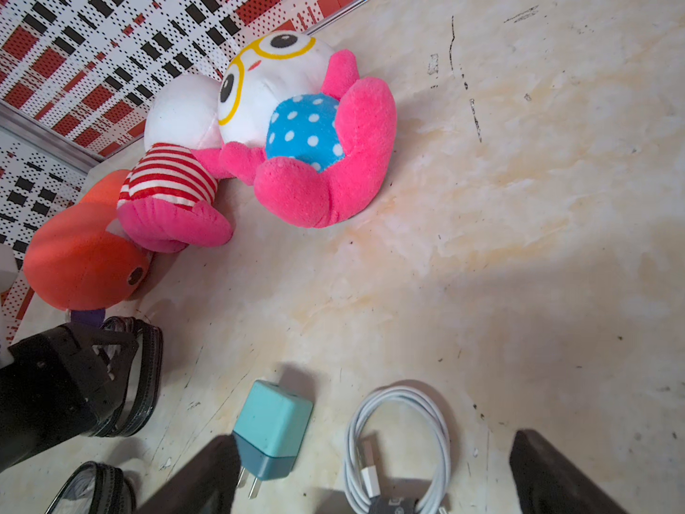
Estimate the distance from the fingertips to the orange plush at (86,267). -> Close to 358 millimetres.
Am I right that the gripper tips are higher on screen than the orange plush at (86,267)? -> No.
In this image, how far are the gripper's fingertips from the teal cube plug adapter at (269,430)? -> Estimated at 128 millimetres.
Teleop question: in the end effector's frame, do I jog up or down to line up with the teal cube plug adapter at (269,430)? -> It's down.
